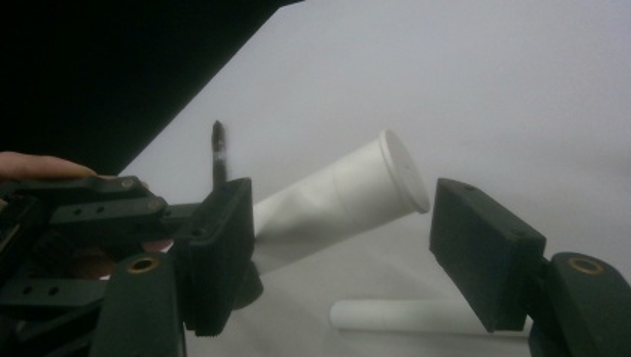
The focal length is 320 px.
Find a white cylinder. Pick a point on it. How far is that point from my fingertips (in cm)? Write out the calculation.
Where the fingertips would meet: at (340, 197), depth ≈ 11.2 cm
White cylinder: at (365, 191), depth ≈ 9.7 cm
Ahead = object depth - fingertip depth = 9.7 - 11.2 = -1.5 cm
Right of the fingertips ≈ 0.6 cm
Down from the fingertips ≈ -0.3 cm
Total distance = √(ahead² + right² + down²) = √((-1.5)² + 0.6² + (-0.3)²) = 1.6 cm
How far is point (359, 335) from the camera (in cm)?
15.1
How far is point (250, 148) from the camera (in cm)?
31.2
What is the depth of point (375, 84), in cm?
27.2
